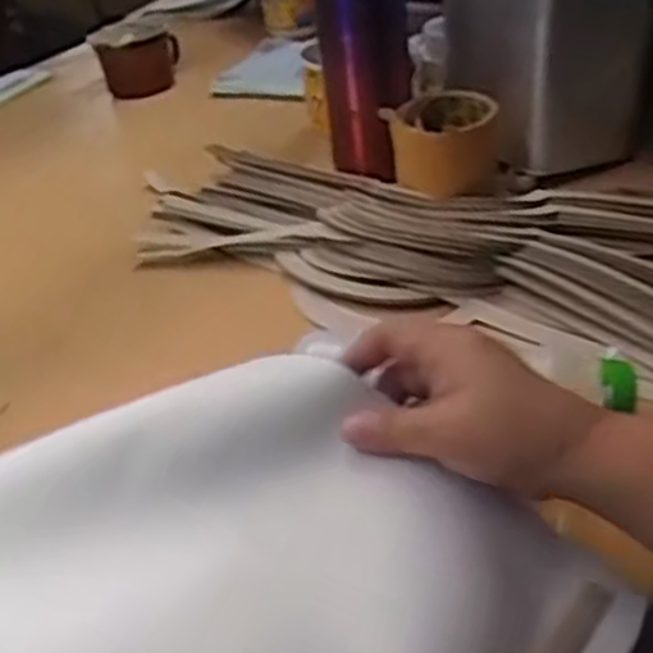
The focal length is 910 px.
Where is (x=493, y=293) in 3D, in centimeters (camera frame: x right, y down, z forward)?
(11.0, -2.1, 59.8)

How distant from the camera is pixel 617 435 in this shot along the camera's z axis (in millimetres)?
371

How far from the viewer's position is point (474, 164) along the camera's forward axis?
724 mm

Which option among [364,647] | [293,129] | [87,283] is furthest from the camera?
[293,129]

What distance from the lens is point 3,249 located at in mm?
818

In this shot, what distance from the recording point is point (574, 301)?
1.835 ft

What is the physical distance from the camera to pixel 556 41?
72.6cm

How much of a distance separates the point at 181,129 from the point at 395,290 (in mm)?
436

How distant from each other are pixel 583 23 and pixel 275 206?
29.2 cm

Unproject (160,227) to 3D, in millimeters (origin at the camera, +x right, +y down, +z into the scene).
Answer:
(-133, -79, 731)

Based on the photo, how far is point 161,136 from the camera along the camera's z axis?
95.5 cm

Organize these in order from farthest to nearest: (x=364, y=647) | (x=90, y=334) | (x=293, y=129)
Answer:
1. (x=293, y=129)
2. (x=90, y=334)
3. (x=364, y=647)

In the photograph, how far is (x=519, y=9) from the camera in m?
0.701

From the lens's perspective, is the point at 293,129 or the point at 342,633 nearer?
the point at 342,633

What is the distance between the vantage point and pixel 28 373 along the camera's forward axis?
0.585 metres

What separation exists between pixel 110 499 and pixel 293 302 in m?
0.270

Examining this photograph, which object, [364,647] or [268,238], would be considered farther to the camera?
[268,238]

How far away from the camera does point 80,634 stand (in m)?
0.346

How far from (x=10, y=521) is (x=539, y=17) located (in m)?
0.527

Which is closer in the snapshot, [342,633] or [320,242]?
[342,633]

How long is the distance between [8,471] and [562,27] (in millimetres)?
546

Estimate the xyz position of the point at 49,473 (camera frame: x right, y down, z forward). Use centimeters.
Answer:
(-11.9, 6.3, 39.1)

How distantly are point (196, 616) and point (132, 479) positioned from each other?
6.6 centimetres
